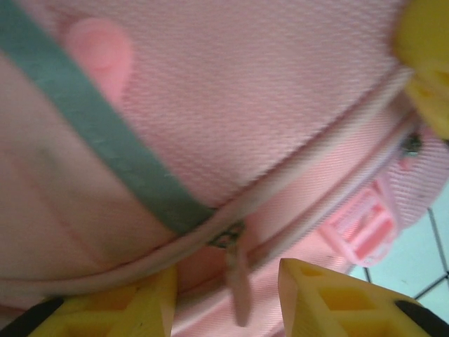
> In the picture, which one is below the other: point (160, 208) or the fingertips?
The fingertips
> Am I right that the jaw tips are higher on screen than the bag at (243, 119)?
No
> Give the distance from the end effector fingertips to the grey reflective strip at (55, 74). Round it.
7 cm
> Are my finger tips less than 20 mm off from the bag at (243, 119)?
No
